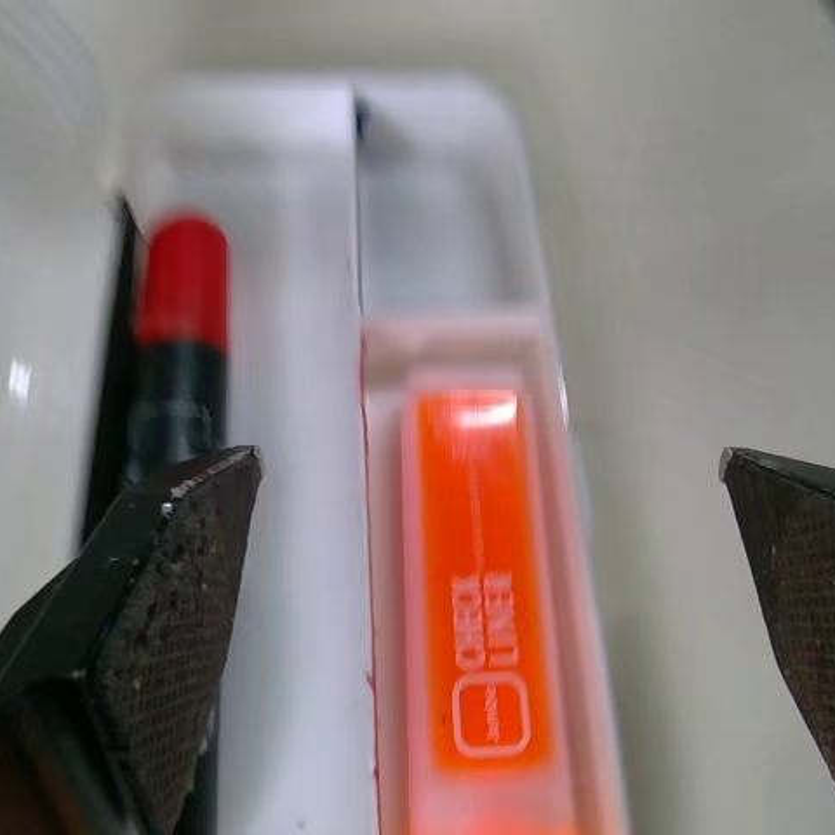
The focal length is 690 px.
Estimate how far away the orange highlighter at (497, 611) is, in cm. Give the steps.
Real size ~ 2.5 cm
Edge pixels: (406, 614), (550, 610)
Apparent size = sqrt((550 - 406)**2 + (614 - 610)**2) = 144 px
Distance from the camera = focal length * real size / apparent size = 690 * 2.5 / 144 = 12.0 cm
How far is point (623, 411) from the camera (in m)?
0.147
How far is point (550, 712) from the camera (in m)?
0.112
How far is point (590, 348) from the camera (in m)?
0.152
